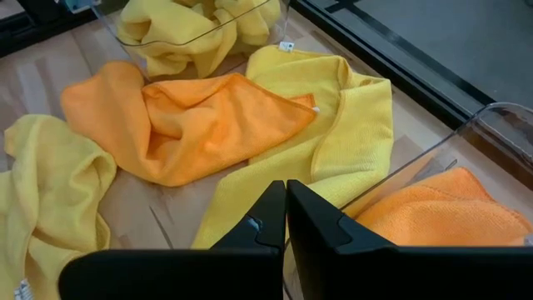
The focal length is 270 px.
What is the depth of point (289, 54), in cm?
40.3
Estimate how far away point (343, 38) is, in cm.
42.1
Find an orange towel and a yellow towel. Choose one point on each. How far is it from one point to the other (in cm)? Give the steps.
Orange towel: pixel (200, 126), depth ≈ 31.6 cm
Yellow towel: pixel (350, 134), depth ≈ 31.8 cm
Difference in the image plane ≈ 17.5 cm
Depth difference = 31.8 − 31.6 = 0.2 cm
Total distance = √(difference in the image plane² + depth difference²) = √(17.5² + 0.2²) = 17.5 cm
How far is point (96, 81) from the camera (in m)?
0.35
